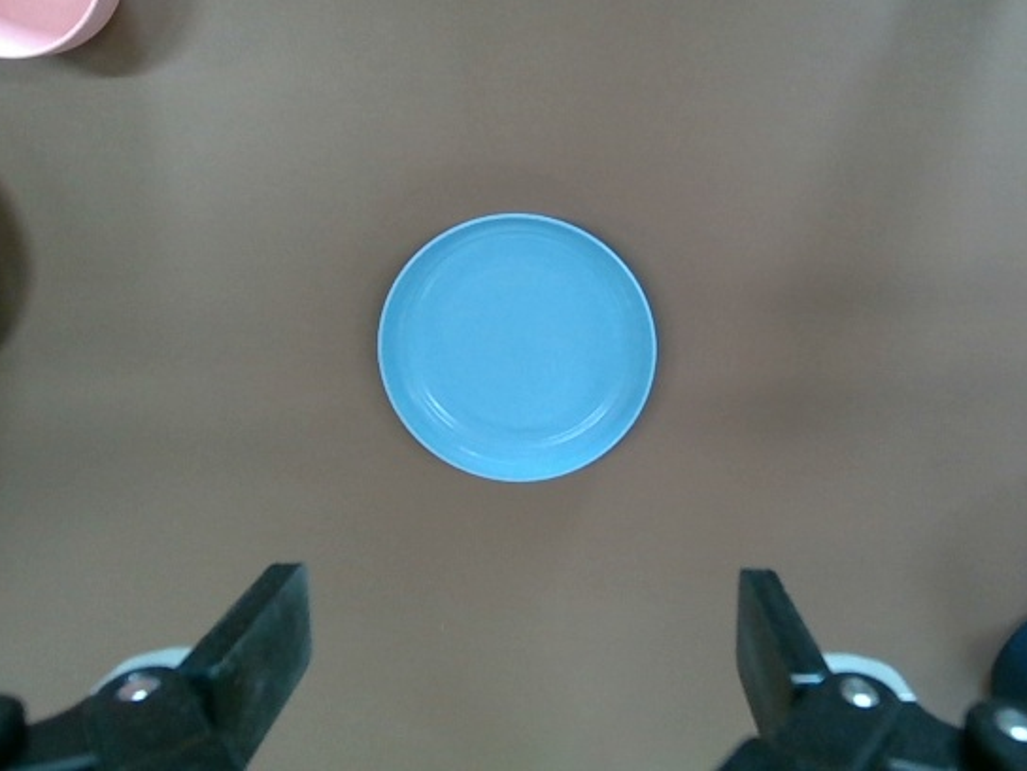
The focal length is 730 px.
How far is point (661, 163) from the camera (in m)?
0.52
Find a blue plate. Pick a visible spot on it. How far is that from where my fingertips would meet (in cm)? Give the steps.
Where the fingertips would meet: pixel (530, 586), depth ~ 16.4 cm
Blue plate: pixel (518, 344), depth ~ 54.0 cm
Forward = object depth - fingertip depth = 54.0 - 16.4 = 37.6 cm
Right of the fingertips ~ -3.4 cm
Down from the fingertips ~ -4.2 cm
Total distance = sqrt(forward**2 + right**2 + down**2) = sqrt(37.6**2 + (-3.4)**2 + (-4.2)**2) = 38.0 cm
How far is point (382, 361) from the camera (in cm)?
52.6
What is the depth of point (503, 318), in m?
0.54
